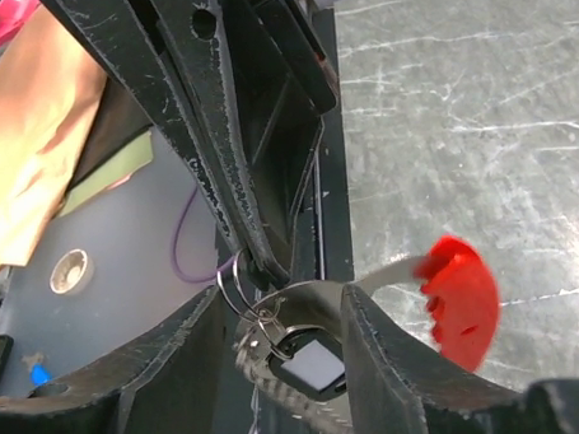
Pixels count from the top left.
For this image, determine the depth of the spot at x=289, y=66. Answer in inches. 7.5 in
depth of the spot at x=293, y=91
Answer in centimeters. 19.0 cm
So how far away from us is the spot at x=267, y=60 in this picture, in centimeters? 18.4 cm
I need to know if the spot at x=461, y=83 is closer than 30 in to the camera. Yes
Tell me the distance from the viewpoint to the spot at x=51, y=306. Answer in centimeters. 67.0 cm
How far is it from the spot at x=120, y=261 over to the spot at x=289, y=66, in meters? 0.521 m
